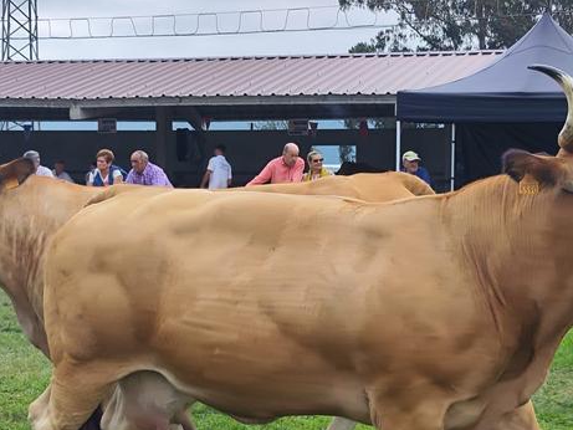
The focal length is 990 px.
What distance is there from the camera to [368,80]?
2071cm

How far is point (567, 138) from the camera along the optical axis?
3692 mm

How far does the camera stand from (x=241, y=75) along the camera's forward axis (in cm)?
2220

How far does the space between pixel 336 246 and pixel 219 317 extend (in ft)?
1.84

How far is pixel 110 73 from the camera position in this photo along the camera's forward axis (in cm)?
2371

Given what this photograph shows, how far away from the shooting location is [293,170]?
1072 centimetres

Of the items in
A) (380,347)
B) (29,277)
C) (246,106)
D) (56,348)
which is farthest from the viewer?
(246,106)

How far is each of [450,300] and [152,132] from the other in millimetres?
21468

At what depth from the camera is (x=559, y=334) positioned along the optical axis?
3.90 metres

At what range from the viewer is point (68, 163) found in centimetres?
2554

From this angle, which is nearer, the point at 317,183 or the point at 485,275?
the point at 485,275

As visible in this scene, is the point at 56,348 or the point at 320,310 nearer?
the point at 320,310

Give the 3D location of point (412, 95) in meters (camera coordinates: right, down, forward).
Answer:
(1.62, -1.55, 12.79)

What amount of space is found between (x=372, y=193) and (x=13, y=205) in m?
2.09

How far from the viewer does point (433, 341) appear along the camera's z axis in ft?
12.2

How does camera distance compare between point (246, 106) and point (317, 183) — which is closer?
point (317, 183)

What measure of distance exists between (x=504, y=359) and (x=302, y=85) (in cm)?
1676

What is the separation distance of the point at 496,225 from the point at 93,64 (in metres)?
22.5

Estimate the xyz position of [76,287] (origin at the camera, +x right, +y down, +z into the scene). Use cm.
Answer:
(-93, 32, 441)

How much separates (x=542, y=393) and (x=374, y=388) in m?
4.05

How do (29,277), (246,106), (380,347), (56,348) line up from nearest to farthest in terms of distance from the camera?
(380,347)
(56,348)
(29,277)
(246,106)

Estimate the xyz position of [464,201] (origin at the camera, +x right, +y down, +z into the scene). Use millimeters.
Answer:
(729, -54, 4040)

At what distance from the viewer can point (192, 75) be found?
22769mm
